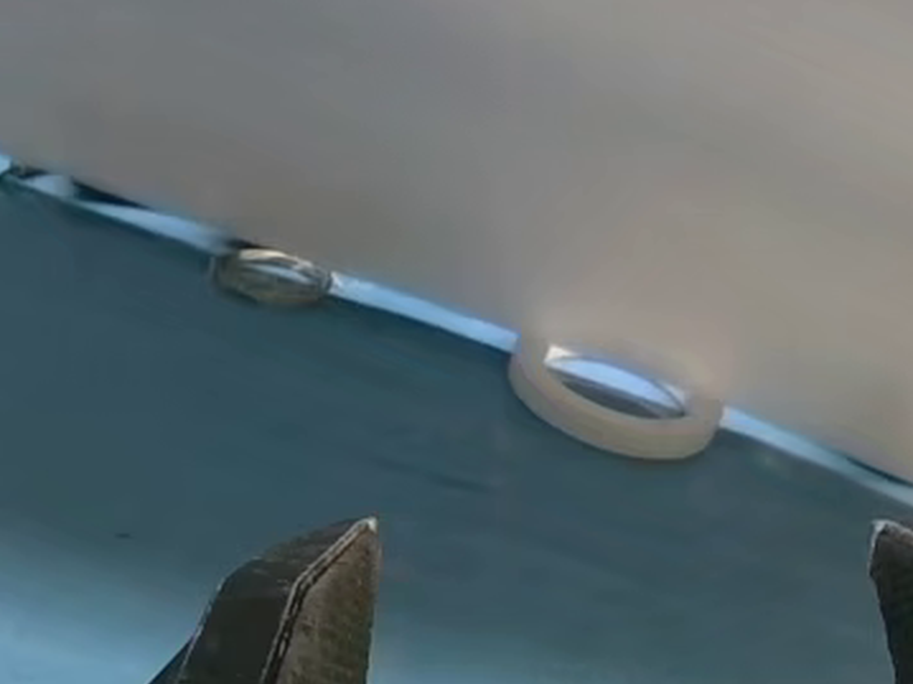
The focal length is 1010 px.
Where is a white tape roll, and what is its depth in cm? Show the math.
Pixel: (619, 433)
Edge pixels: (509, 371), (708, 442)
Apparent size = sqrt((708 - 509)^2 + (442 - 371)^2) = 211 px
Physical size: about 9.2 cm
Depth = focal length * physical size / apparent size = 1010 * 9.2 / 211 = 44.0 cm
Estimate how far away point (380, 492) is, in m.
0.352
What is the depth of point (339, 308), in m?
0.465
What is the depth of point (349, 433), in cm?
37.8
